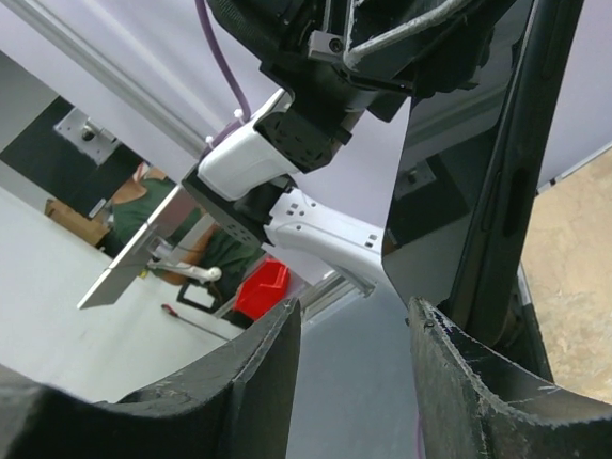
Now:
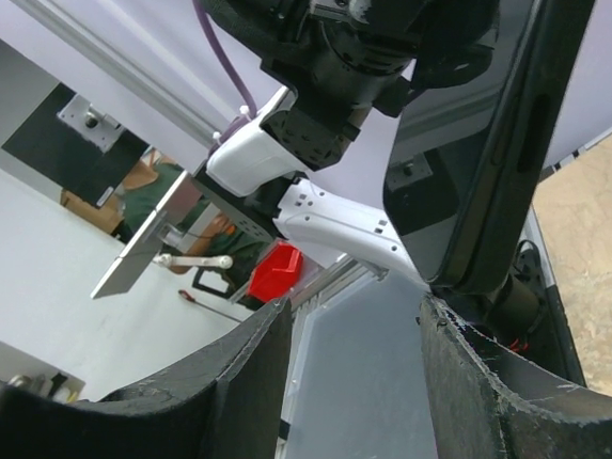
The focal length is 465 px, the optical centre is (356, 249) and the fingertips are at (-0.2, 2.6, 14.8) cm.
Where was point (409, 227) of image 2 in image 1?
[409, 237]
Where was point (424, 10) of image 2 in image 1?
[409, 65]
